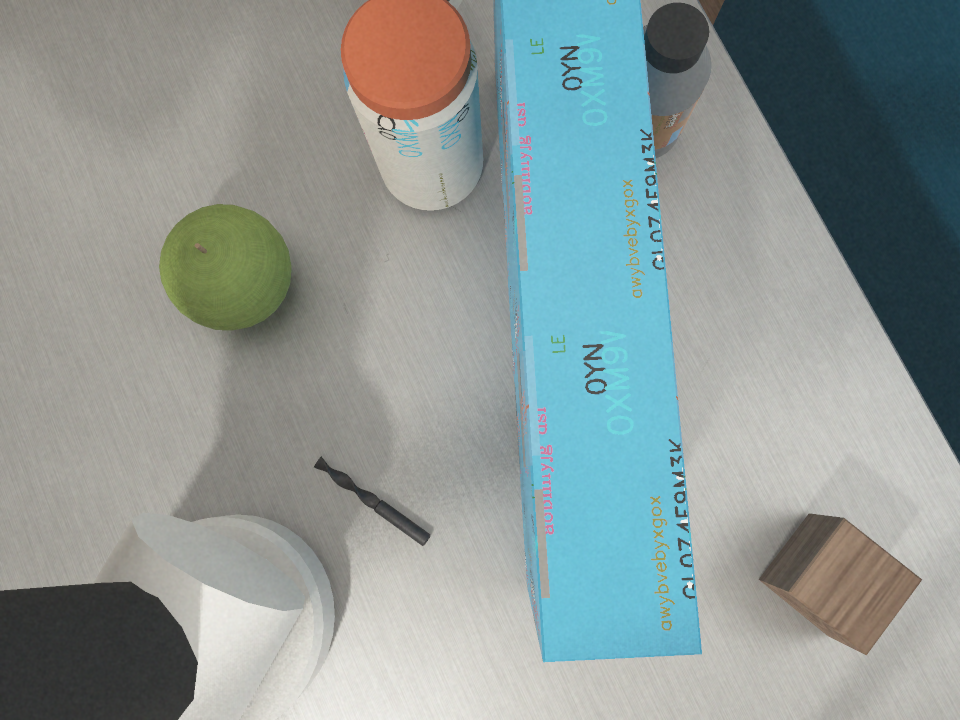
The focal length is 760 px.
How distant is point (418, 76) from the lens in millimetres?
336

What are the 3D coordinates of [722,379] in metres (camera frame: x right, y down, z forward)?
(0.141, 0.011, 0.444)

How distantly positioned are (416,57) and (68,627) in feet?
0.854

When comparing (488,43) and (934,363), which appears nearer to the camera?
(488,43)

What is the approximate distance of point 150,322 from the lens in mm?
460

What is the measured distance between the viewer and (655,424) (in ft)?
0.862

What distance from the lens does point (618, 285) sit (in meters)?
0.270

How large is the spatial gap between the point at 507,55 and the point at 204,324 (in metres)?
0.230

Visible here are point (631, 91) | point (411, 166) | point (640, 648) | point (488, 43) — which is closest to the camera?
point (640, 648)

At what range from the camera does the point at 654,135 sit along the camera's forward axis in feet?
1.412

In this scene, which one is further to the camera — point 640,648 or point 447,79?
point 447,79

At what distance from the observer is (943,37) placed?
2.241ft

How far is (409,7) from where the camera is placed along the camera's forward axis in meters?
0.341

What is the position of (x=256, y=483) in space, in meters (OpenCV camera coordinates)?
(-0.130, 0.072, 0.443)

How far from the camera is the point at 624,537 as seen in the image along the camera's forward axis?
25.7 cm

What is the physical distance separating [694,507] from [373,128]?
269 mm

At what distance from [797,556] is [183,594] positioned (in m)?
0.302
